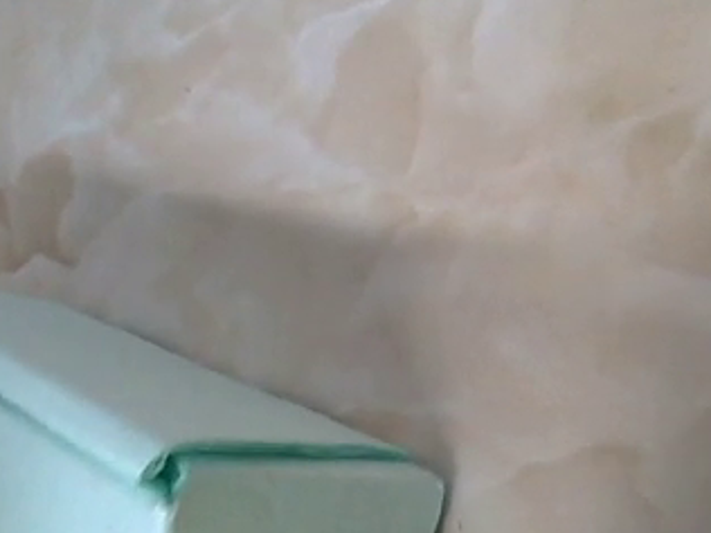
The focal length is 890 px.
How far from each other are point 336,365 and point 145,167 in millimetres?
67

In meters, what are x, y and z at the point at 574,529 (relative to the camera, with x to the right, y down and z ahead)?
(0.027, 0.033, 0.106)

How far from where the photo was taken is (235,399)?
0.428 feet

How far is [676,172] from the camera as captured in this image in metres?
0.104

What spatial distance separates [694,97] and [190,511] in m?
0.075

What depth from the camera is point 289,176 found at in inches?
5.98

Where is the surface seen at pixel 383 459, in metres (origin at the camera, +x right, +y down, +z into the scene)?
(0.004, 0.026, 0.117)

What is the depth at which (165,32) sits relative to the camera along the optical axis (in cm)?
18.3

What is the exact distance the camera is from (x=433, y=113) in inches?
5.19

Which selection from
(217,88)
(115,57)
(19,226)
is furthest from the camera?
(19,226)

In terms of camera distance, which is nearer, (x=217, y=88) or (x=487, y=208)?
(x=487, y=208)

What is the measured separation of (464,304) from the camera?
0.403ft

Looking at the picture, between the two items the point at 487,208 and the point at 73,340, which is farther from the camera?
the point at 73,340

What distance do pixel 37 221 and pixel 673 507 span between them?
0.160m

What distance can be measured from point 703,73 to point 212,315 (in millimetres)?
93

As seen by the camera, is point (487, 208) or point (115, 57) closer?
point (487, 208)

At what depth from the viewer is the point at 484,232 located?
12.2 centimetres

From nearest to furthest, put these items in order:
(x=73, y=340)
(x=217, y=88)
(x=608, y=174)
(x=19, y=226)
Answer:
(x=608, y=174)
(x=73, y=340)
(x=217, y=88)
(x=19, y=226)

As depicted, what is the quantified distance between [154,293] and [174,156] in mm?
26

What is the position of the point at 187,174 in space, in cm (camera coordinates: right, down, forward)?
(-3.1, -1.7, 17.2)

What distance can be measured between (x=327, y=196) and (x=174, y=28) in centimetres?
5.8

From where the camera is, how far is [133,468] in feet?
0.318

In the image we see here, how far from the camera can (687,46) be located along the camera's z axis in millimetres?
105
